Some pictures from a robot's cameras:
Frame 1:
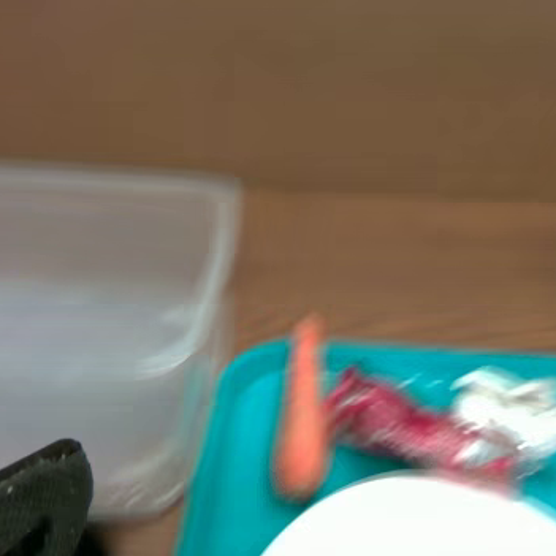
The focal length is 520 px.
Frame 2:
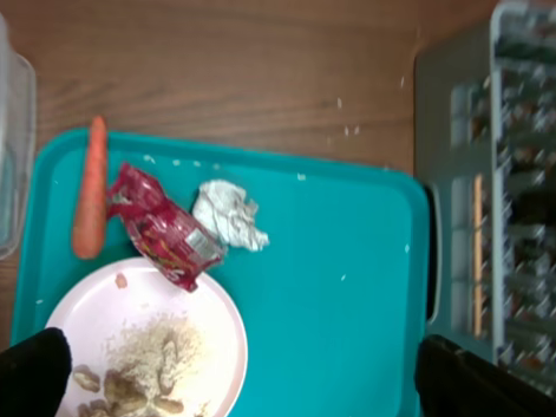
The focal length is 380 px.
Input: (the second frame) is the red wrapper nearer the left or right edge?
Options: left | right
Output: left
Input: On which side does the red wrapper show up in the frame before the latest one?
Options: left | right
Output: right
